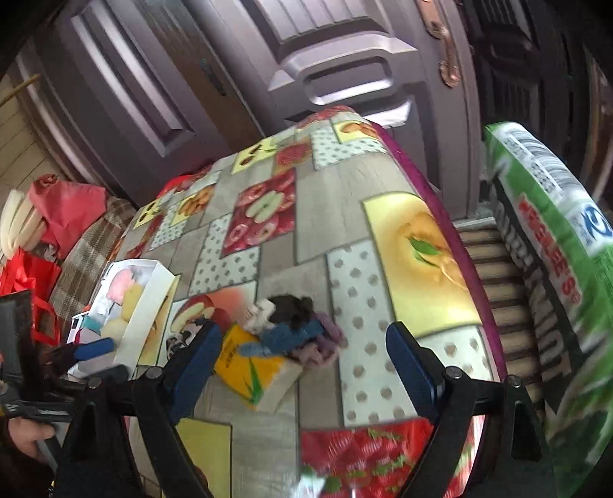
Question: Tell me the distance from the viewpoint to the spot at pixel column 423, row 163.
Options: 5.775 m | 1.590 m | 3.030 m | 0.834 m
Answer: 0.834 m

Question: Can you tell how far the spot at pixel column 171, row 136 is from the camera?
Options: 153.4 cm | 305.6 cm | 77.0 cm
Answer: 77.0 cm

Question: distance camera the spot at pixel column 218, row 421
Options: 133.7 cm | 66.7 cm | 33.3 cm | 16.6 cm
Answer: 16.6 cm

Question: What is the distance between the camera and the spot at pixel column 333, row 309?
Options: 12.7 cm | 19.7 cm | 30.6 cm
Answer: 19.7 cm

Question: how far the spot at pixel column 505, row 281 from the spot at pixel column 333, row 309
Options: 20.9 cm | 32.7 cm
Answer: 32.7 cm

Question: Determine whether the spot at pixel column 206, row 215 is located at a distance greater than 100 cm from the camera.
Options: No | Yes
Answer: No

